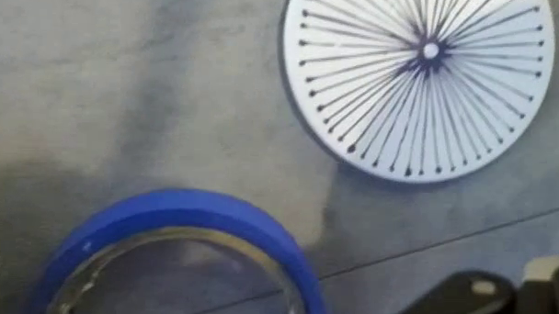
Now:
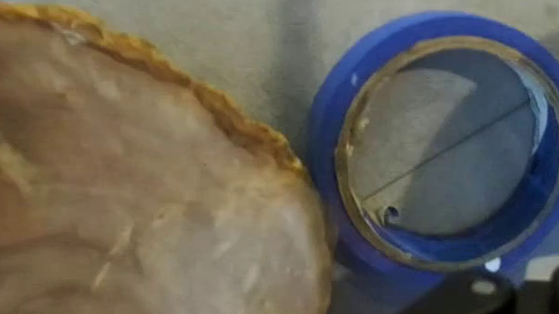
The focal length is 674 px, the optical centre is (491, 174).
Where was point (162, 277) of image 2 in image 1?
out of view
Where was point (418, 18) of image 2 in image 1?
[177, 202]
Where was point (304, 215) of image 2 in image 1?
out of view
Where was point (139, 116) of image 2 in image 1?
out of view
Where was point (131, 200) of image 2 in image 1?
out of view
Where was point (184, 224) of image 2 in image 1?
out of view
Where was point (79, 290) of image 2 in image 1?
out of view
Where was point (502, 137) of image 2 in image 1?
out of view
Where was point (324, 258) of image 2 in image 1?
out of view
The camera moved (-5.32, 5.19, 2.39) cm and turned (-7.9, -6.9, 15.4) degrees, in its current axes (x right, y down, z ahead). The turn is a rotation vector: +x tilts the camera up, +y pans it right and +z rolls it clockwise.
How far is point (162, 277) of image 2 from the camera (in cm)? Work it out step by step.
Match in image 1: out of view, so can't triangulate
Estimated depth ≈ 21.5 cm
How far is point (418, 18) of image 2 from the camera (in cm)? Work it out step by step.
Match in image 1: (177, 202)
Lens distortion: small
Without the rotation = (177, 202) rotated by (7.9, 6.9, -15.4) degrees = (277, 179)
Disparity in y = 179 - 18 = 161 px
Pixels from centre = 179 - 174 = 5 px
Depth = (focal length × move down - pixels from centre × move ahead) / disparity = (674 × 5.19 - 5 × 2.39) / 161 = (3498.06 - 11.95) / 161 = 3486.11 / 161 = 21.7 cm
